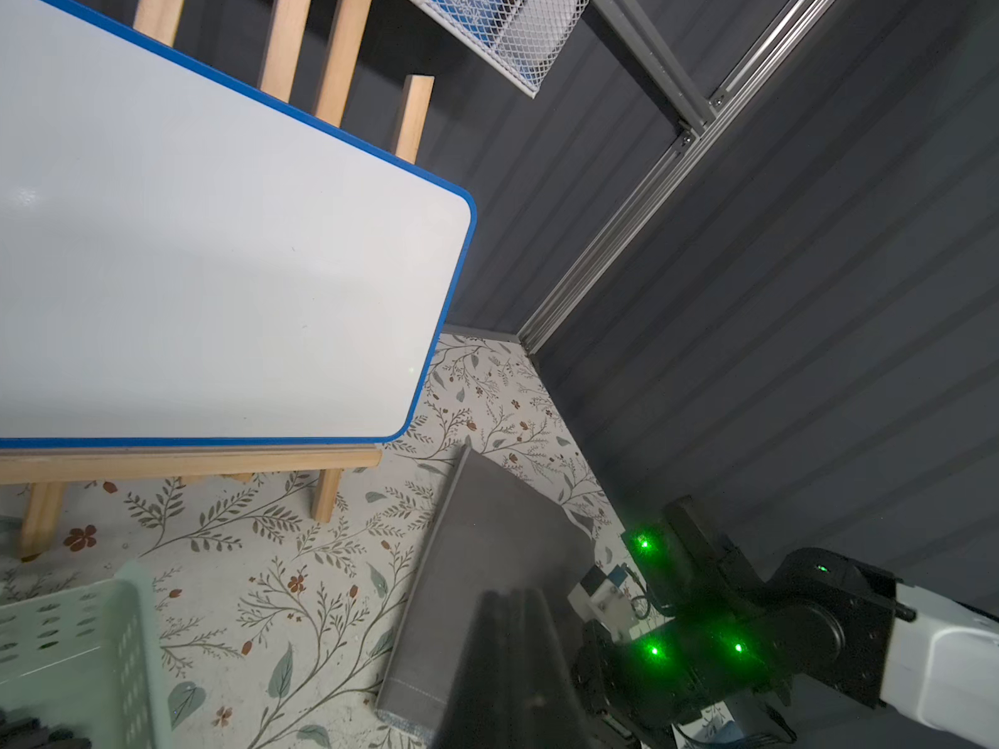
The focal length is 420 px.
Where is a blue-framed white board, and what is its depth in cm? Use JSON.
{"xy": [179, 271], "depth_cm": 24.1}
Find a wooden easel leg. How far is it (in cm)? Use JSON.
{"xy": [37, 533], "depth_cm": 26.1}
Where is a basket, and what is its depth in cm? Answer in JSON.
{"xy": [54, 658], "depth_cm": 24.8}
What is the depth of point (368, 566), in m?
0.388
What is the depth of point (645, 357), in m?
0.705
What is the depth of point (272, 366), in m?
0.294
